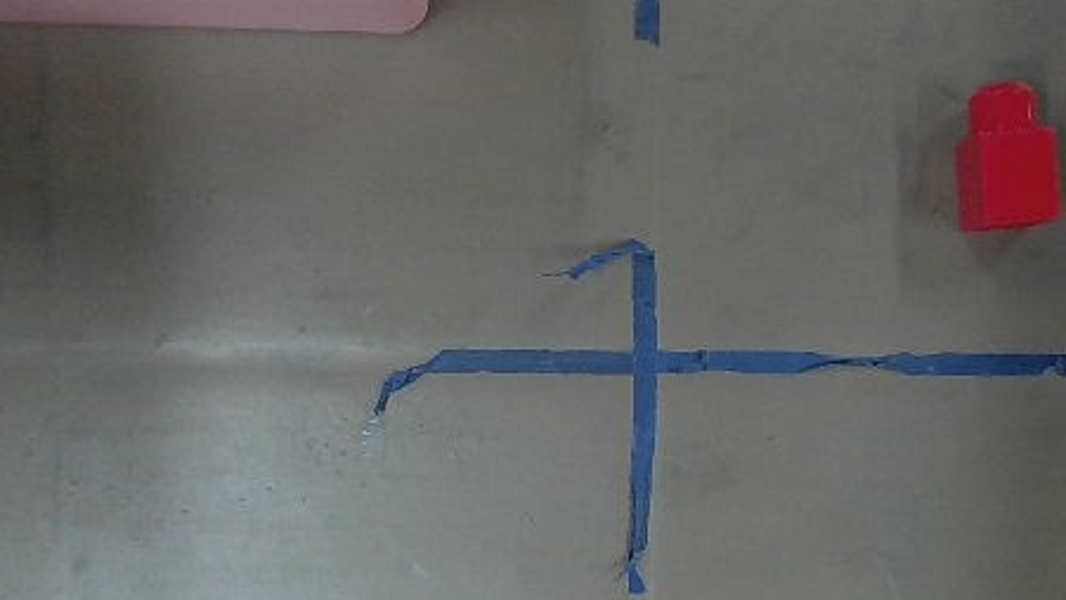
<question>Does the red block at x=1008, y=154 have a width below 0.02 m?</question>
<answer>no</answer>
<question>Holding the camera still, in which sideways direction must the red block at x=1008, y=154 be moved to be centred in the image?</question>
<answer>left</answer>
